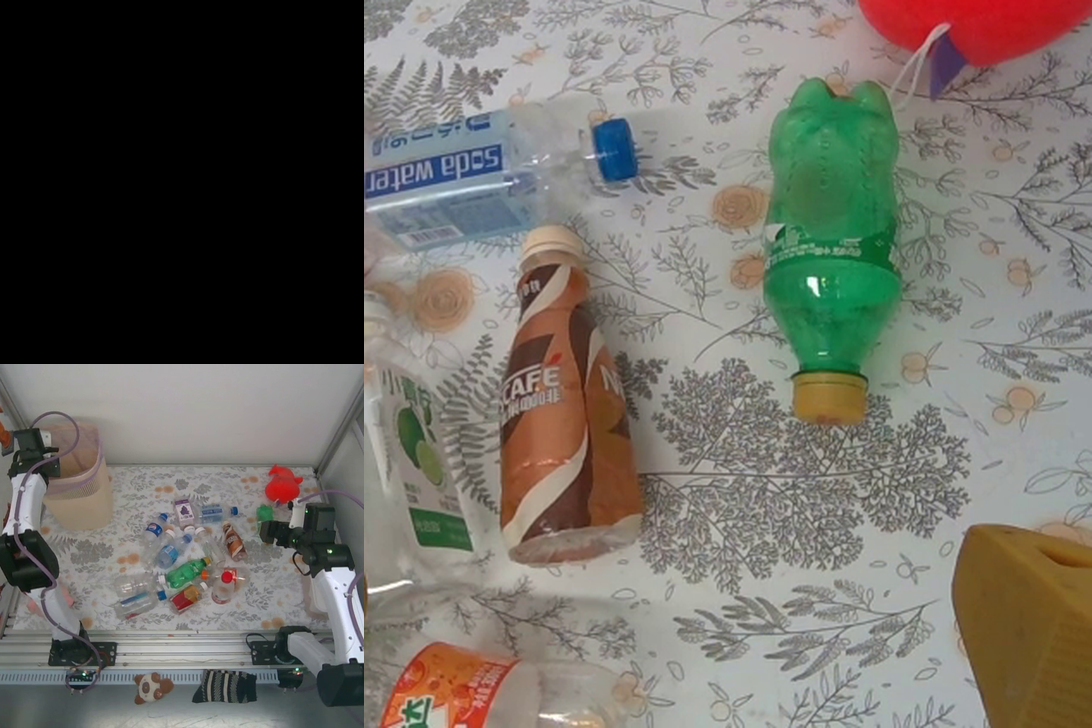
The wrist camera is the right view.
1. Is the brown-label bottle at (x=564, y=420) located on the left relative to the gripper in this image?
Yes
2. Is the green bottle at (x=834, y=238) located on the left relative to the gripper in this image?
No
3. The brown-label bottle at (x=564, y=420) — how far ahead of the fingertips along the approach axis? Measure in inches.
Roughly 6 inches.
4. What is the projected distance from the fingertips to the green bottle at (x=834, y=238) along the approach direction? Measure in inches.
About 8 inches, forward only.
